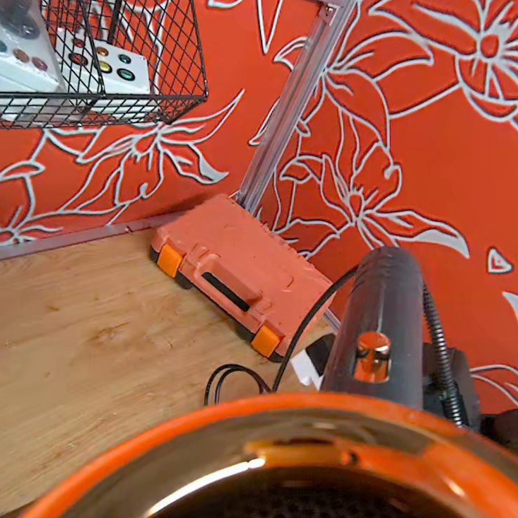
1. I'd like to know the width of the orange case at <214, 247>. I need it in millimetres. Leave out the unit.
244
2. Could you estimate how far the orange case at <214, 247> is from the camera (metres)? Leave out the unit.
0.746
